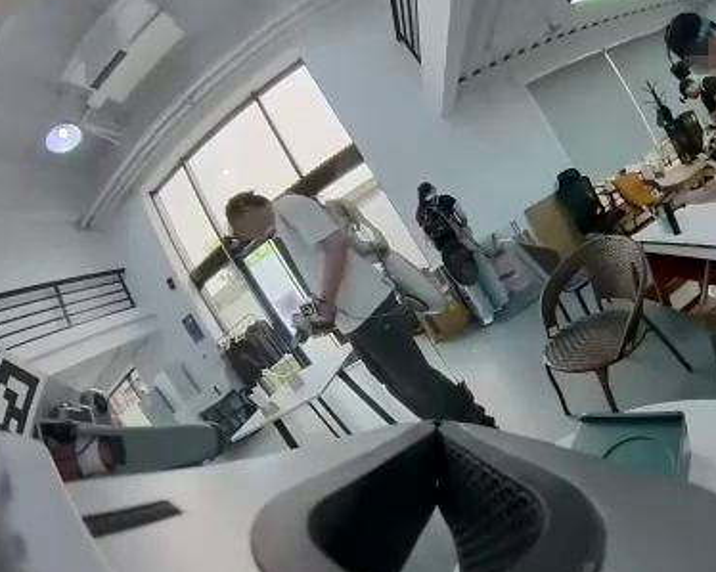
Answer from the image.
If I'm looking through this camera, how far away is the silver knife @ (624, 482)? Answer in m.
I don't see any silver knife in this image.
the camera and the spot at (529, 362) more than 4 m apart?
no
